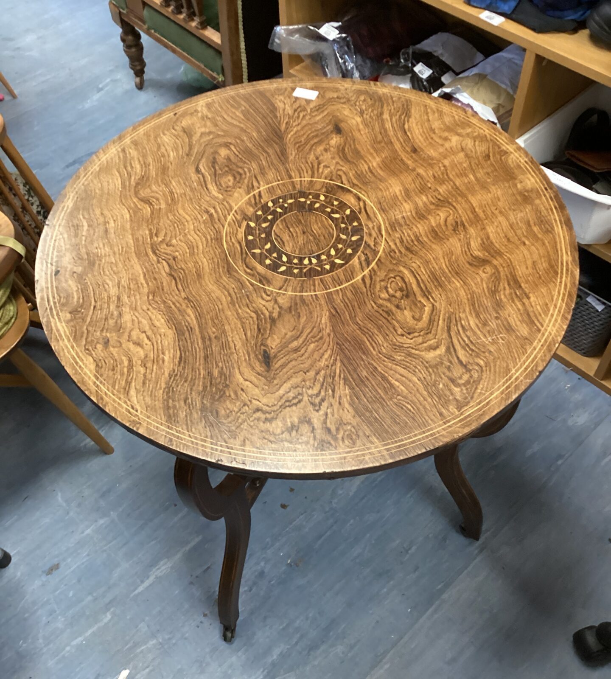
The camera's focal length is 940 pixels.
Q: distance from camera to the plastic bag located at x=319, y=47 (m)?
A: 2.431m.
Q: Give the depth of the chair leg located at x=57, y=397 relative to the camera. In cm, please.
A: 214.4cm.
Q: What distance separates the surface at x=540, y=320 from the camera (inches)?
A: 63.9in.
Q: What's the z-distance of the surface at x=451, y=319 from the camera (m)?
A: 1.634m.
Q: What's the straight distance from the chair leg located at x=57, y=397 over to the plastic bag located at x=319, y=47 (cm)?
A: 111.2cm.
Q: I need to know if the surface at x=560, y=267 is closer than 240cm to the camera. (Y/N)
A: Y.
